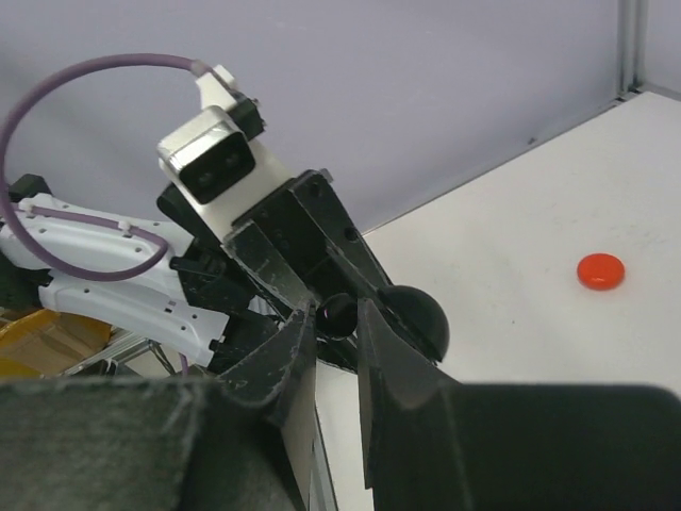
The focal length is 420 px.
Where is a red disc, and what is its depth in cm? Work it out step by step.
Location: (599, 270)
Endpoints: (600, 253), (600, 290)
Apparent size = 290 − 253 = 37 px
Real size ≈ 4.6 cm
Distance from the camera = focal length × real size / apparent size = 420 × 4.6 / 37 = 52.2 cm
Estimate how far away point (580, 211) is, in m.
0.58
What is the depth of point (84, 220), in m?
0.39
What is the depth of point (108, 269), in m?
0.39
